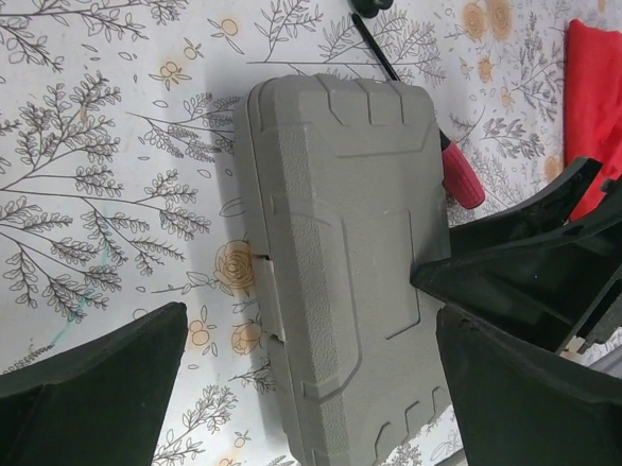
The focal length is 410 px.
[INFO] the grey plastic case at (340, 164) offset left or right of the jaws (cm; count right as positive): 1.4
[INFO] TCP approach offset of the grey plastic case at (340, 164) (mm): 79
